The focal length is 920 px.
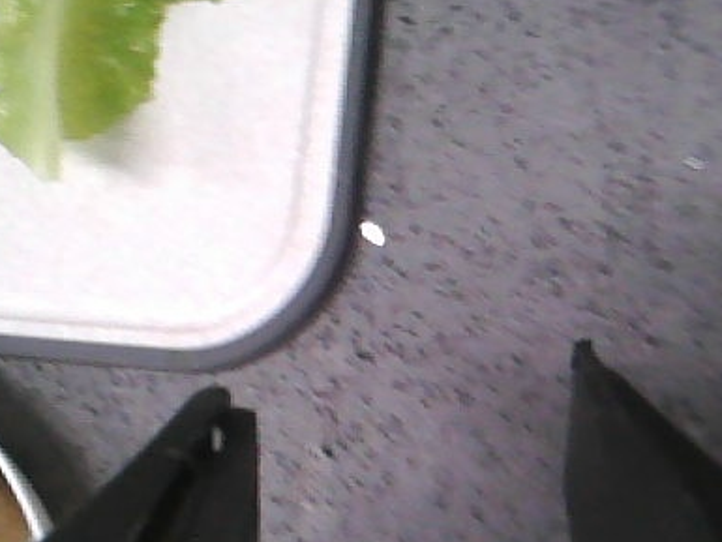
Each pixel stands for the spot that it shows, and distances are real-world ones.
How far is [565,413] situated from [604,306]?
12.1cm

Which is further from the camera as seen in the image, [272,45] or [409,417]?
[272,45]

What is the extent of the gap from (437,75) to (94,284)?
0.110 metres

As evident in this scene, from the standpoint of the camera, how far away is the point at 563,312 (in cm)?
22.3

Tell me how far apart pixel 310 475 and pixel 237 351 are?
0.117 feet

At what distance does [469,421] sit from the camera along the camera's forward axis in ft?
0.732

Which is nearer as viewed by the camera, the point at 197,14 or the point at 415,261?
the point at 415,261

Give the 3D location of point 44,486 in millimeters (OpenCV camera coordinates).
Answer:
(-82, 55, 248)

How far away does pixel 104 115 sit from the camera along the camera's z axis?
26.1 centimetres

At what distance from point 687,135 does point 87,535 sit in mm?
185

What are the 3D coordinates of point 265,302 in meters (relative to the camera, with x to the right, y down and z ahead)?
(-0.024, 0.008, 0.238)

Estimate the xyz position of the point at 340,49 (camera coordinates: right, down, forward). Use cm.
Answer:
(-0.6, -6.1, 25.1)

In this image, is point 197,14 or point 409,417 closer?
point 409,417

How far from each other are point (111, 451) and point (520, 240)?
119 mm

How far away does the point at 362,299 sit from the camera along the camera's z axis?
0.784 feet

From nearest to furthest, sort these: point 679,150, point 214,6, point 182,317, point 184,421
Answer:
1. point 184,421
2. point 679,150
3. point 182,317
4. point 214,6

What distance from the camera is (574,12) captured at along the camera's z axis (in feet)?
0.793

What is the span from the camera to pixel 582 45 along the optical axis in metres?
0.239

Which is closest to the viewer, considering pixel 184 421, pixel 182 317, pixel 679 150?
pixel 184 421

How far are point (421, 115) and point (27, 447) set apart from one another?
0.137 meters

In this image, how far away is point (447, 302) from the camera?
0.232 m

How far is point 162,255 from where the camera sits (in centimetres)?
25.2

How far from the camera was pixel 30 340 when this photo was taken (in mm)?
256
